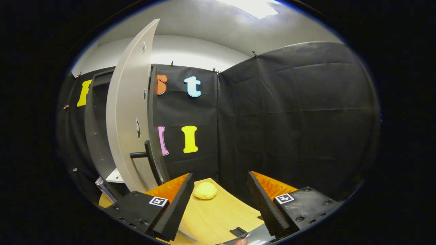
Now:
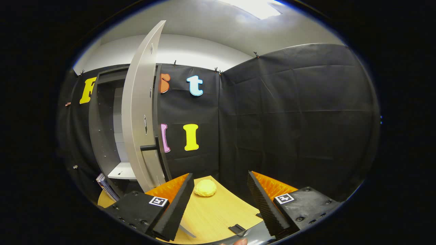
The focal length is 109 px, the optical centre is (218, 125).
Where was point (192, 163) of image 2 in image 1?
[191, 165]
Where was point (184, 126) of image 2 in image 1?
[183, 128]
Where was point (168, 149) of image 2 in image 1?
[166, 152]
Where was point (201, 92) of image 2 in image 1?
[199, 92]
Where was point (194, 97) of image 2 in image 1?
[192, 98]
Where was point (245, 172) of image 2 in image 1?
[245, 172]
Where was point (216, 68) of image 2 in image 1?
[214, 69]
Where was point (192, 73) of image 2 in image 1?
[190, 74]
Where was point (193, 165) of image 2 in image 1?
[193, 167]
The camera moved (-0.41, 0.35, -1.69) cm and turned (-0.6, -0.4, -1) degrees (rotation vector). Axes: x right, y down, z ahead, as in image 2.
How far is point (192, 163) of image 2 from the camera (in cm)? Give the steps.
Same point in image 1: (191, 165)
Lens distortion: too large to triangulate
Depth ≈ 102.6 cm
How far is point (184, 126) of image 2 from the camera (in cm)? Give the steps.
Same point in image 1: (183, 128)
Lens distortion: small
Without the rotation = (183, 128) rotated by (0.6, 0.4, 1) degrees = (184, 126)
Shift in x = 184 - 184 = 0 px, too small to triangulate
Depth ≈ 97.5 cm
